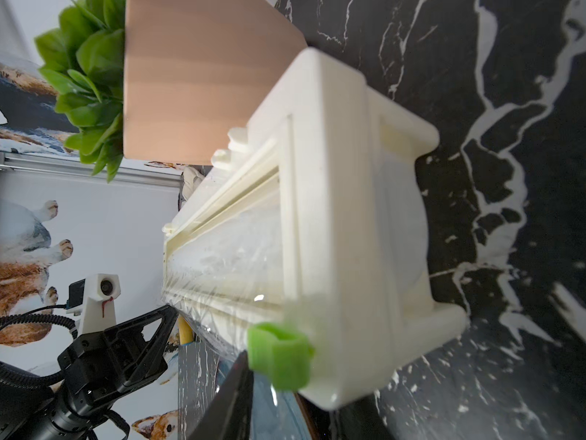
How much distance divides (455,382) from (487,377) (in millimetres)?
13

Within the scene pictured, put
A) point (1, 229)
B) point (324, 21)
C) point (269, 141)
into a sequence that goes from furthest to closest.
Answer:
point (1, 229) > point (324, 21) > point (269, 141)

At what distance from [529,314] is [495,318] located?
0.010 m

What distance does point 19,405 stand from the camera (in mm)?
240

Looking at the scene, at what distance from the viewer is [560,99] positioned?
0.082 metres

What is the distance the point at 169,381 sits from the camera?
0.687 meters

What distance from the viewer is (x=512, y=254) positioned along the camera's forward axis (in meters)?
0.089

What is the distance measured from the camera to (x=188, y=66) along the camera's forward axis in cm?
13.3

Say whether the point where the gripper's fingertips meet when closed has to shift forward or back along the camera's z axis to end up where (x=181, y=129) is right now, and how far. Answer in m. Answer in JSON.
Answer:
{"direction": "forward", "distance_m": 0.057}

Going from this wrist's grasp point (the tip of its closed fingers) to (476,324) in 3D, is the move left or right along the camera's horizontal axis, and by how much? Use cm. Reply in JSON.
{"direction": "right", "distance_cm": 7.2}

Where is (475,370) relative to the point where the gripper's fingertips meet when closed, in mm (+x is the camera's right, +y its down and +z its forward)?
(72, 3, 2)

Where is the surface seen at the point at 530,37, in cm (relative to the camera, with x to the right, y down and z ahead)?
(8.4, -6.0, 8.8)

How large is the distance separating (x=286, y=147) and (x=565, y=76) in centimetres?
9.3

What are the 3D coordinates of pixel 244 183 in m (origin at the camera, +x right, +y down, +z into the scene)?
(-0.022, -0.016, 0.113)

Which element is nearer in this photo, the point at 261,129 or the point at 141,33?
the point at 261,129

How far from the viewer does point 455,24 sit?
0.109m

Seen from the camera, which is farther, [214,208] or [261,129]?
[214,208]

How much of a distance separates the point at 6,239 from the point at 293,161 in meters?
0.843

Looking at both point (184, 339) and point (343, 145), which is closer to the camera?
point (343, 145)

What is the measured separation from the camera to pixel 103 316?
295 mm

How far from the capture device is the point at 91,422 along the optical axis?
246mm

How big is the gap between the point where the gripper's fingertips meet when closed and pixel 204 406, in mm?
420

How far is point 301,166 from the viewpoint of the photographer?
0.069 meters

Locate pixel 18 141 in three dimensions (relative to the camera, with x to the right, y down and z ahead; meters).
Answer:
(-0.613, -0.164, 0.546)

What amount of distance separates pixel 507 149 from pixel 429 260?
0.163ft

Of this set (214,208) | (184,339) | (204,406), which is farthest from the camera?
(184,339)

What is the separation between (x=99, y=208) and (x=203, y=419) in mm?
795
